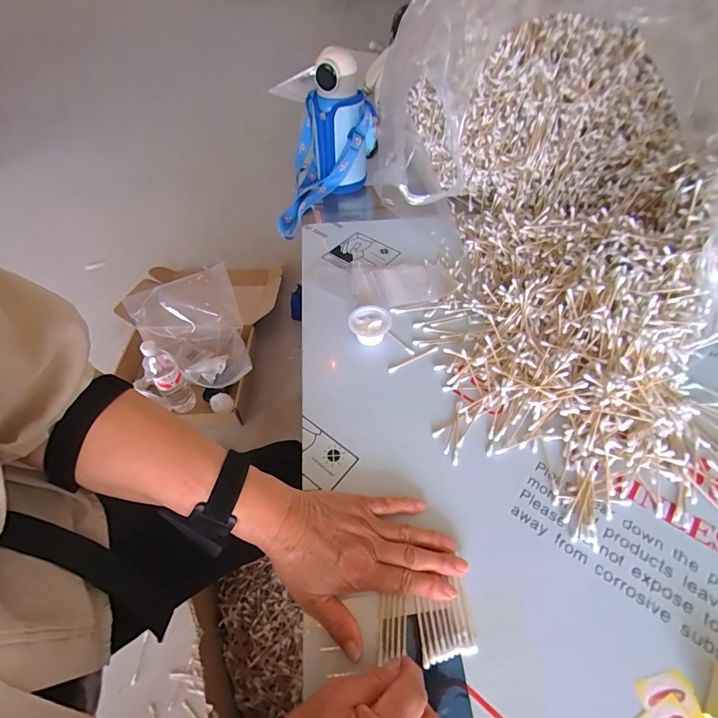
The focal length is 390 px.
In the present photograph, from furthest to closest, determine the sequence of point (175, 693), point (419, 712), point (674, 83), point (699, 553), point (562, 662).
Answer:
1. point (175, 693)
2. point (674, 83)
3. point (699, 553)
4. point (562, 662)
5. point (419, 712)

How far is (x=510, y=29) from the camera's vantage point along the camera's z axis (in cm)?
54.4

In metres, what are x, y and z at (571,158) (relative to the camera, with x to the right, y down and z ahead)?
(0.334, -0.314, 0.604)

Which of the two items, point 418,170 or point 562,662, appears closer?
point 562,662

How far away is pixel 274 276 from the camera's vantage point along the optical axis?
4.136ft

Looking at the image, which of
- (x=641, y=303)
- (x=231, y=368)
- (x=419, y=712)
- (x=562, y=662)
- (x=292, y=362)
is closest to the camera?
(x=419, y=712)

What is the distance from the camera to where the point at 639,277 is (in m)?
0.450

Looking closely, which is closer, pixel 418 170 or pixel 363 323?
pixel 363 323

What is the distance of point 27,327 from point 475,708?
408mm

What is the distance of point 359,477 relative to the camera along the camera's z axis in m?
0.396

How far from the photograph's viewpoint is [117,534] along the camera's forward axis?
0.320 meters

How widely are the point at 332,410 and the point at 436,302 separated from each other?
0.221 metres

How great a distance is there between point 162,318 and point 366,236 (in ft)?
2.167

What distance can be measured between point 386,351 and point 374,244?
233 millimetres

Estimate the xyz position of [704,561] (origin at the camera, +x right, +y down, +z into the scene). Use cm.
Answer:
(30.8, 18.0, 34.3)

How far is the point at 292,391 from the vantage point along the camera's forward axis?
3.405ft

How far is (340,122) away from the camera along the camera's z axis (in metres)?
0.662

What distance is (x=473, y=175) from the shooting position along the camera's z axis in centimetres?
63.5

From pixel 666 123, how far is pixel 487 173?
0.266 m

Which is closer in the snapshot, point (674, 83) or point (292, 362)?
point (674, 83)

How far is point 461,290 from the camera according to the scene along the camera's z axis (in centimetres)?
55.1

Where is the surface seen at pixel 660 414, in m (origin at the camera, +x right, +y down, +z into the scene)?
(0.305, 0.057, 0.390)

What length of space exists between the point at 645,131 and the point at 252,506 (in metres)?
0.726
